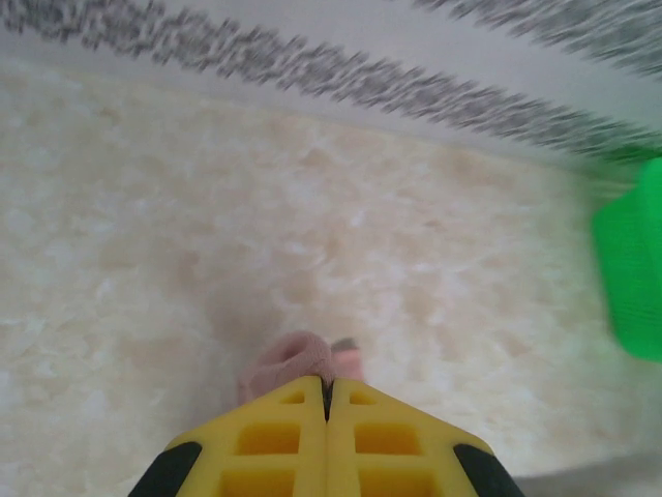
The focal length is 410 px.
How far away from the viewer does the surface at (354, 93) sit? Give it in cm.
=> Around 43.0 cm
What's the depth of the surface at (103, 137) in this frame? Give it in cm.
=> Around 38.9 cm
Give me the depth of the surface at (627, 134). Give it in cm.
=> Around 48.9 cm
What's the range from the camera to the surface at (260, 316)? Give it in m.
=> Around 0.389 m
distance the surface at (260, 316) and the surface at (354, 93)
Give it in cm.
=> Around 25.0 cm
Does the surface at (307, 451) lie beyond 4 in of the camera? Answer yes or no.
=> No
